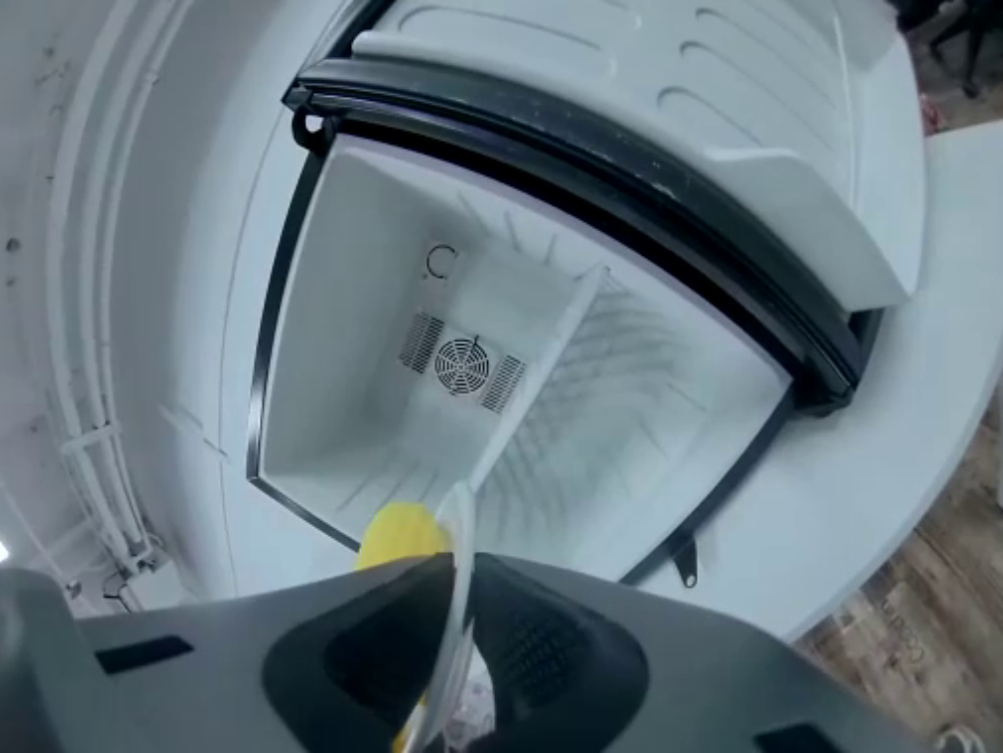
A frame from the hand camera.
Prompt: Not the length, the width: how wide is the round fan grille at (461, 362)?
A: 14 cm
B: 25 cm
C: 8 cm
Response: C

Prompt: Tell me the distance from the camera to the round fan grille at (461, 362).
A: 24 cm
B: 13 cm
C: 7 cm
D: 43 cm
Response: D

